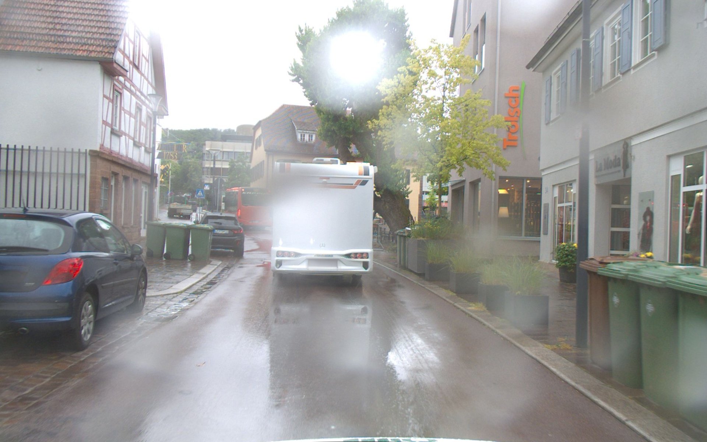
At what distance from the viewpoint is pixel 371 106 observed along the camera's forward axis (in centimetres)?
2256

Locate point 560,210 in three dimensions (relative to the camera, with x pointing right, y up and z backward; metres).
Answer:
(5.79, 0.18, -17.09)

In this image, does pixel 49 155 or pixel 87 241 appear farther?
pixel 49 155

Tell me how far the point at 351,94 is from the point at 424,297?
555 inches

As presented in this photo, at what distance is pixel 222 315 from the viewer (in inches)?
349

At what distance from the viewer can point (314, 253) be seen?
12602 mm

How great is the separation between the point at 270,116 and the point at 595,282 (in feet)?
198

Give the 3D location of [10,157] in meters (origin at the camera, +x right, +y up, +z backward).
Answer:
(-10.55, 1.73, -17.99)

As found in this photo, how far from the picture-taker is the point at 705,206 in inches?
364

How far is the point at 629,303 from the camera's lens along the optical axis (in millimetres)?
5381

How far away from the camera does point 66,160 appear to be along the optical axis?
18.1 meters

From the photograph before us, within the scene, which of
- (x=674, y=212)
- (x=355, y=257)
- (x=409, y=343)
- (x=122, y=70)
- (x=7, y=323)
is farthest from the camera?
(x=122, y=70)

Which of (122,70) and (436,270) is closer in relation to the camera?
(436,270)

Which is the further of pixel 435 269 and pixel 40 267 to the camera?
pixel 435 269

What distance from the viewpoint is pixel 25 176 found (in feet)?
59.5

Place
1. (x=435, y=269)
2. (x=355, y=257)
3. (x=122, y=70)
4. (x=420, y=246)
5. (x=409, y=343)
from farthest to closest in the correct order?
(x=122, y=70) → (x=420, y=246) → (x=435, y=269) → (x=355, y=257) → (x=409, y=343)

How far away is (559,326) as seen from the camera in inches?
324

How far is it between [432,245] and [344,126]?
404 inches

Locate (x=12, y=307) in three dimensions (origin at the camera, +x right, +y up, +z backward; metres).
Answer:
(-3.50, -0.87, -6.01)

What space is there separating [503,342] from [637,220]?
5619 millimetres

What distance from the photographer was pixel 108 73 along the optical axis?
19.3 metres

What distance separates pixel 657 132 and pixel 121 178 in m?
17.4

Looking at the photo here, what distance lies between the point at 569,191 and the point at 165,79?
1800cm
